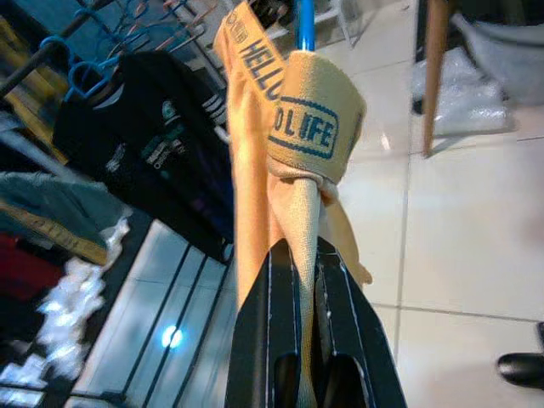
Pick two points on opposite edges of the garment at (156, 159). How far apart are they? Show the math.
True span ≈ 35.6 cm
Endpoints: (128, 203), (205, 86)
Span in pixels = √((205 - 128)² + (203 - 86)²) = 140 px
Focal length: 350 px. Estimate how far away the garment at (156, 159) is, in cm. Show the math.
Depth = focal length × true span / span in pixels = 350 × 35.6 / 140 = 89.0 cm
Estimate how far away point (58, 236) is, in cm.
66.3
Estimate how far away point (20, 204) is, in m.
0.611
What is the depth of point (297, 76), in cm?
10.5
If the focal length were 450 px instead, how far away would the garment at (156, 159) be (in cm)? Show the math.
Depth = focal length × true span / span in pixels = 450 × 35.6 / 140 = 114.4 cm
